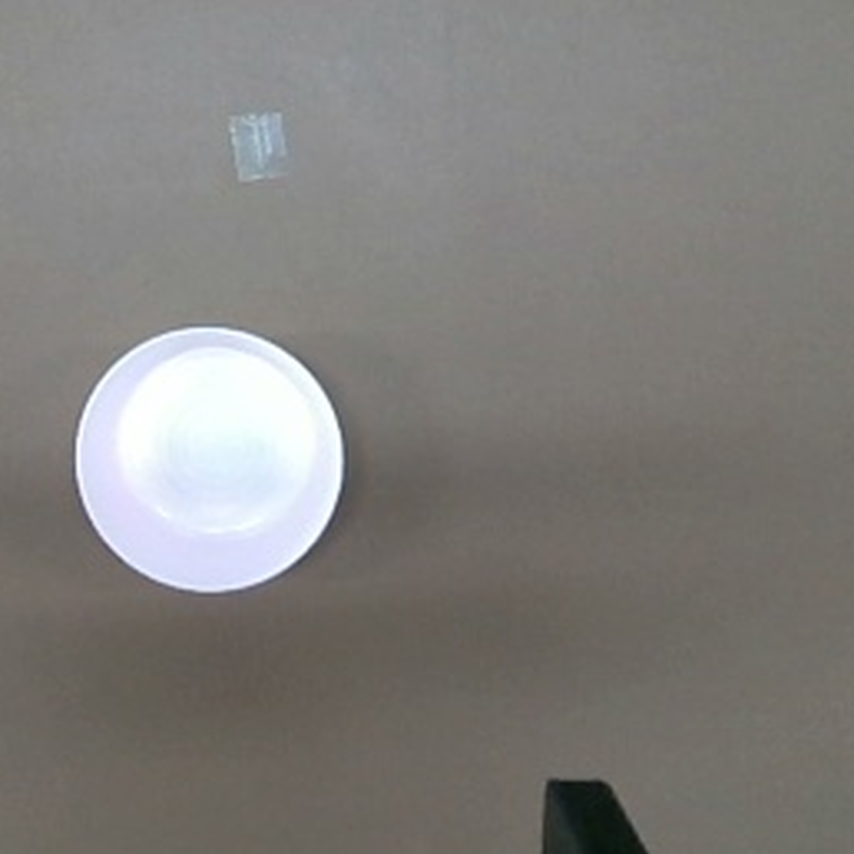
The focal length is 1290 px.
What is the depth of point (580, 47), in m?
0.594
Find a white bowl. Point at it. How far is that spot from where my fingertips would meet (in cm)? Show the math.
Where the fingertips would meet: at (171, 804), depth: about 16.4 cm
White bowl: at (210, 455), depth: about 61.4 cm
Forward = object depth - fingertip depth = 61.4 - 16.4 = 45.0 cm
Right of the fingertips: about -1.0 cm
Down from the fingertips: about 0.3 cm
Distance = sqrt(forward^2 + right^2 + down^2) = sqrt(45.0^2 + (-1.0)^2 + 0.3^2) = 45.0 cm
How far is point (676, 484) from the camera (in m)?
0.607
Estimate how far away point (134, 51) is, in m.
0.603
